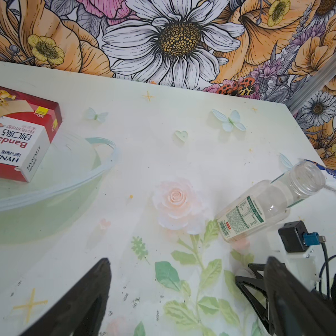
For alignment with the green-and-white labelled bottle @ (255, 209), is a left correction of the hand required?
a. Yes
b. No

b

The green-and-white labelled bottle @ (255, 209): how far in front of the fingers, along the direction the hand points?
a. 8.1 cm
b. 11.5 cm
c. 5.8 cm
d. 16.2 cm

d

